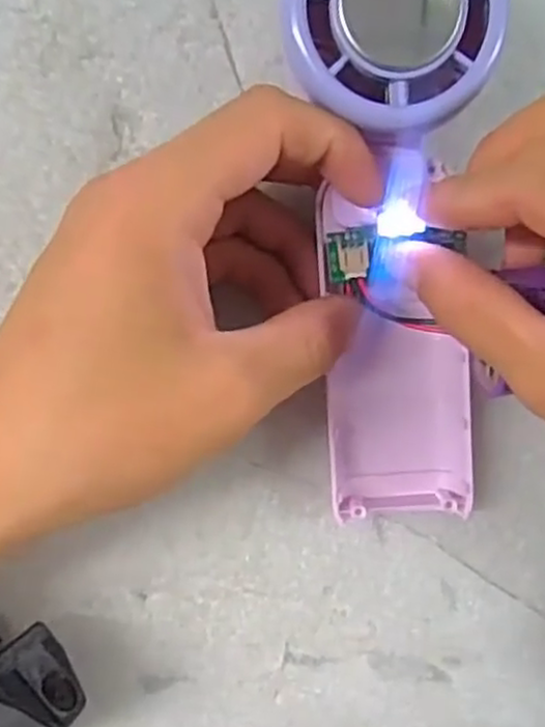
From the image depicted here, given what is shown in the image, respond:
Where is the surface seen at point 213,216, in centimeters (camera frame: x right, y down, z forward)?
(-1.3, -3.4, 17.4)

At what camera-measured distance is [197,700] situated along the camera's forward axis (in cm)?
22.8

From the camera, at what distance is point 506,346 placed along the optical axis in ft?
0.588

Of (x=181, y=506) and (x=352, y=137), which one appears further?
(x=181, y=506)

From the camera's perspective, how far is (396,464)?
0.229 metres

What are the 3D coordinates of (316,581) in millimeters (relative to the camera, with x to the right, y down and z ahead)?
(14, 70, 229)

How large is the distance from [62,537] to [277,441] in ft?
0.236

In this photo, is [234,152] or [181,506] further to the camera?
[181,506]

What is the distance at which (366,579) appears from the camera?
230 millimetres

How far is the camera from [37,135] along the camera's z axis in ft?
0.756

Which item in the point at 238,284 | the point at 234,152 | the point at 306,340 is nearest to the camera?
the point at 234,152

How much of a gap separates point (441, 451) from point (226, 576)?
7.8 centimetres

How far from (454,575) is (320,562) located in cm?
4.4

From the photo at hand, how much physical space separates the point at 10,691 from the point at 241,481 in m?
0.085

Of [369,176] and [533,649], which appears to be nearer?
[369,176]

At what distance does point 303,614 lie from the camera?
229 millimetres

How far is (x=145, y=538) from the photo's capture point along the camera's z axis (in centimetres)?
22.8

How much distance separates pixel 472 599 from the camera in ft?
0.754

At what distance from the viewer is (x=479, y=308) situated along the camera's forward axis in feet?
0.599

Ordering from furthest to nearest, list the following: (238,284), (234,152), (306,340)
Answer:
1. (238,284)
2. (306,340)
3. (234,152)

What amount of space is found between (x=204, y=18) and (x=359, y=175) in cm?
8.2

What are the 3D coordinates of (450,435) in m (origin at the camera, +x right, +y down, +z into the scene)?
(0.055, 0.022, 0.221)

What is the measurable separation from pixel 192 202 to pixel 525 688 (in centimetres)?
18.5
